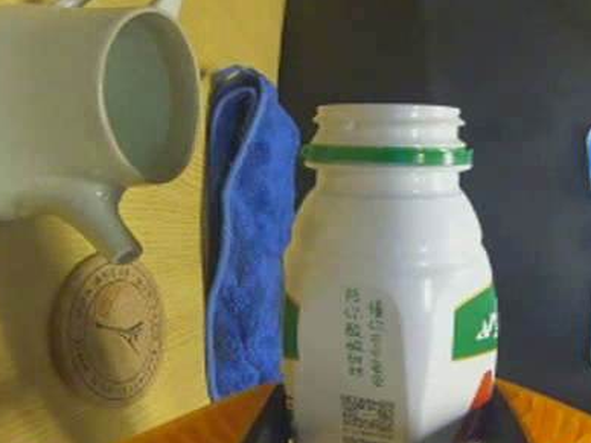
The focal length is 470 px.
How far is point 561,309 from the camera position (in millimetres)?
478

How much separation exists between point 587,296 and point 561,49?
34.8 cm

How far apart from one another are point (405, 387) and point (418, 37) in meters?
0.52

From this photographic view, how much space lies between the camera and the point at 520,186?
1.610ft

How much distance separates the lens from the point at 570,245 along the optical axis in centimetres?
47.6

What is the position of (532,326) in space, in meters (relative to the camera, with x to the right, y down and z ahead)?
(0.281, 0.142, 0.487)

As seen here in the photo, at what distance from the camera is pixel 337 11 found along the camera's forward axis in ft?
1.75

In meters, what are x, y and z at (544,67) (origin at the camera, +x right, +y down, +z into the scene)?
(0.290, -0.215, 0.462)

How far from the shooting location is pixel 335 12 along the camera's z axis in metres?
0.53

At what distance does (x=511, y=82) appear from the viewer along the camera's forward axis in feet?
1.57

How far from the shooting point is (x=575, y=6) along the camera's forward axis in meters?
0.43

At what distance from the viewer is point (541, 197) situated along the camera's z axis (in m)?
0.48

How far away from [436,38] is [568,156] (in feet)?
0.74

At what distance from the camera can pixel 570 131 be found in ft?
1.52

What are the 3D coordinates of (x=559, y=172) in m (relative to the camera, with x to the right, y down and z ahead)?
(0.307, -0.069, 0.474)
